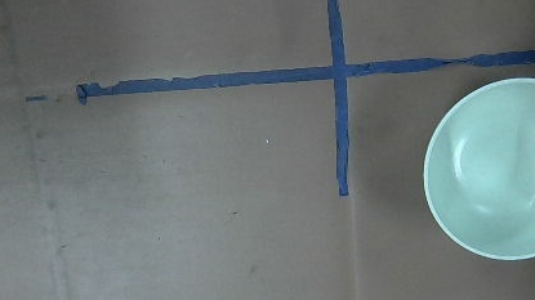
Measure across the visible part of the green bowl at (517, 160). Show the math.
Physical size ≈ 13.6 cm
Edge pixels: (516, 79), (516, 259)
Apparent size = 259 - 79 = 180 px
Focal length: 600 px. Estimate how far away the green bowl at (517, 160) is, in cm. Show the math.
Depth = focal length * physical size / apparent size = 600 * 13.6 / 180 = 45.3 cm
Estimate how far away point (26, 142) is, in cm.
48.1
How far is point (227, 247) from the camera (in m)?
0.502
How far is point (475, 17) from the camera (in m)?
0.464
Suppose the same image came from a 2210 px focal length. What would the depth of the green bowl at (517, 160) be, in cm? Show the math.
Depth = focal length * physical size / apparent size = 2210 * 13.6 / 180 = 167.0 cm
